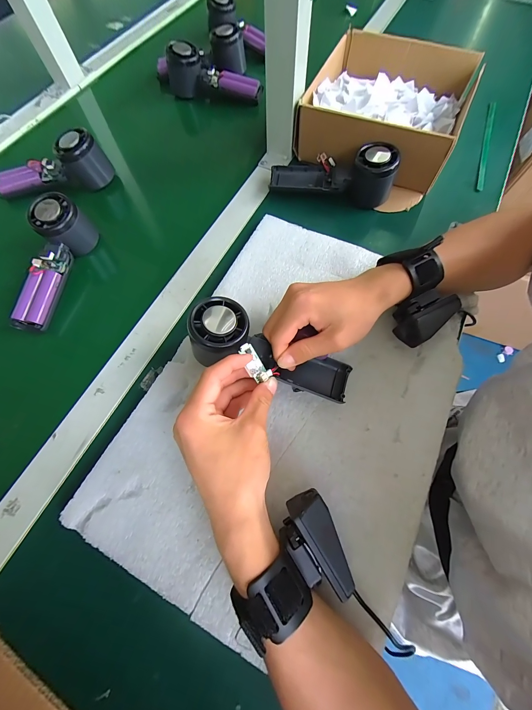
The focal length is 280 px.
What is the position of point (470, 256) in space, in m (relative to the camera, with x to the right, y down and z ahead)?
(0.200, -0.097, 0.271)

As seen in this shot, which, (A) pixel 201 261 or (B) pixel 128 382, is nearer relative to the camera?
(B) pixel 128 382

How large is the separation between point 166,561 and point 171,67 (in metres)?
0.70

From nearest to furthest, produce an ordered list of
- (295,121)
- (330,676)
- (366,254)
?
1. (330,676)
2. (366,254)
3. (295,121)

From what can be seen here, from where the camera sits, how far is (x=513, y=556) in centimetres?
19.1

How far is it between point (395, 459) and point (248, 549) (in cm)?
15.7

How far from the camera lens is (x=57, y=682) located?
8.41 inches

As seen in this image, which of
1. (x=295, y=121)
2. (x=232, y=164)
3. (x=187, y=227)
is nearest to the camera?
(x=295, y=121)

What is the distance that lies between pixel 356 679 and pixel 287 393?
7.86 inches

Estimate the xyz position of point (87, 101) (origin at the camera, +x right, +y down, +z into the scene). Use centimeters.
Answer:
(-34.7, -49.2, 53.7)

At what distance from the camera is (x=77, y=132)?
14.59 inches

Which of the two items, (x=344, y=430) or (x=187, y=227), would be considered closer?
(x=344, y=430)

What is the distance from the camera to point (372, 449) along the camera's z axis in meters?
0.26

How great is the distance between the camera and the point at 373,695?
6.61 inches

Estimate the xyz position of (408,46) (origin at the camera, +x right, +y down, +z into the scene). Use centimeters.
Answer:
(21.2, -45.8, 41.1)

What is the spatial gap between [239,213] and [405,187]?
9.30 inches

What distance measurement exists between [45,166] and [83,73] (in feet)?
0.94

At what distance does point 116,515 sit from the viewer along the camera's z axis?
0.799 feet

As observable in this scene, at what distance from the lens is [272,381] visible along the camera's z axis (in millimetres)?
246

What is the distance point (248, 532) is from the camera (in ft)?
0.59

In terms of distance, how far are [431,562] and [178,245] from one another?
2.812ft

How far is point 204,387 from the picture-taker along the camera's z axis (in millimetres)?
207

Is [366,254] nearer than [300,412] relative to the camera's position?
No
